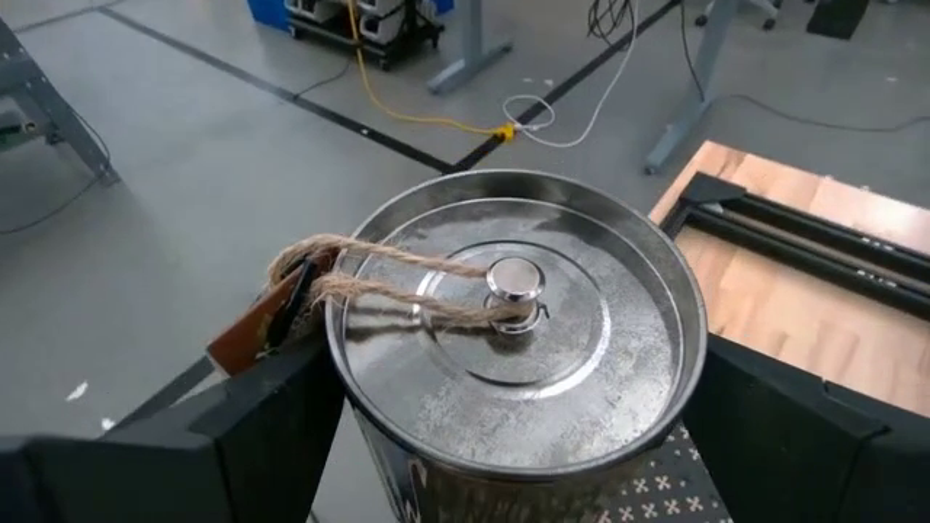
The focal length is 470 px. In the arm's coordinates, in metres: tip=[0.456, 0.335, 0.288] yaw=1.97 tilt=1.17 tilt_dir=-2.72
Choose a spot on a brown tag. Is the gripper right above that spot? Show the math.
Brown tag: at (237, 346)
Spot straight below the gripper: (512, 347)
Offset right in the image ≈ -0.057 m
Offset up in the image ≈ -0.009 m
Image right, in the arm's axes = (cos(yaw), sin(yaw)) = (cos(1.97), sin(1.97)) = (-0.389, 0.921)
Image up, in the arm's axes = (-sin(yaw), cos(yaw)) = (-0.921, -0.389)
Move = offset right × image right + offset up × image up = -0.057 × (-0.389, 0.921) + (-0.009) × (-0.921, -0.389) = (0.030, -0.049) m
Target = tip + move = (0.456, 0.335) + (0.030, -0.049) = (0.486, 0.286) m
Distance to move = √(0.030² + (-0.049)²) = 0.057 m
Lined up (within 0.02 m)? 0.057 ≥ 0.02, so no
